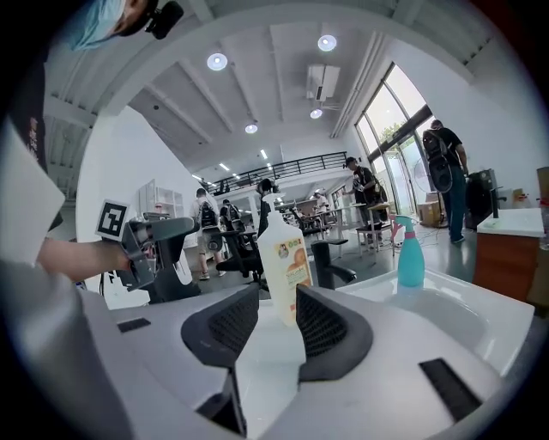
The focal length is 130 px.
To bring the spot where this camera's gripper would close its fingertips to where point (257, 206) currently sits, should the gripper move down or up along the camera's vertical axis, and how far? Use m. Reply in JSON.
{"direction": "up", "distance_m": 0.851}

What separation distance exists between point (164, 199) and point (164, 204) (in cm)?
9.2

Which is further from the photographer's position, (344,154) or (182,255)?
(344,154)

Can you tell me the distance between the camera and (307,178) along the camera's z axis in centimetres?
606.0

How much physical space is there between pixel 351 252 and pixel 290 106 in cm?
649.4

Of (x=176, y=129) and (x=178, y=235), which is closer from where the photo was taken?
(x=178, y=235)

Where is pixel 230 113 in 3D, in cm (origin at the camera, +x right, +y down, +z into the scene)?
(-217.9, -507.1, 480.4)

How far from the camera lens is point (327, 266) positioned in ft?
0.915

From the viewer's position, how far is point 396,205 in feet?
11.722

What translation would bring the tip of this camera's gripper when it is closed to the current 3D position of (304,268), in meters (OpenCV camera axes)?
(0.071, 0.052, 0.176)

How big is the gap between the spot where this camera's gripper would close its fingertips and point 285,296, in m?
0.183

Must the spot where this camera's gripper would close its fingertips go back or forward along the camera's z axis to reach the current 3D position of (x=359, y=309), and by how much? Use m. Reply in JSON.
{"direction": "back", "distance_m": 0.051}

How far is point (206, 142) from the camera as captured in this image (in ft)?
18.466

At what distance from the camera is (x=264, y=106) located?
463.6cm

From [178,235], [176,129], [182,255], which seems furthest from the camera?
[176,129]

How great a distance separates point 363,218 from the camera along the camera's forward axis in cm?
174.5

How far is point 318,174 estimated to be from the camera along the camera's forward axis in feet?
19.573

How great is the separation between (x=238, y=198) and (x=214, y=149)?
304.3 cm

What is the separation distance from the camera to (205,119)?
15.234ft

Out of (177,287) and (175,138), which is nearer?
(177,287)

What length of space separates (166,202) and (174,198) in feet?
1.054

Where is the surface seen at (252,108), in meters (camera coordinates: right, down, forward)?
(-1.087, -5.072, 4.626)

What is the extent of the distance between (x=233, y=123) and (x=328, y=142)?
4.923 metres

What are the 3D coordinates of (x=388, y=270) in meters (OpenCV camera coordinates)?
(1.180, 0.507, 1.078)

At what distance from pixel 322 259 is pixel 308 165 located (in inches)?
265.71

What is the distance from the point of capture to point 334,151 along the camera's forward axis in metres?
5.889

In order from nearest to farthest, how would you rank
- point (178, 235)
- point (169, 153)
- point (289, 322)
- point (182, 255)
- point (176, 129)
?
1. point (178, 235)
2. point (289, 322)
3. point (182, 255)
4. point (169, 153)
5. point (176, 129)
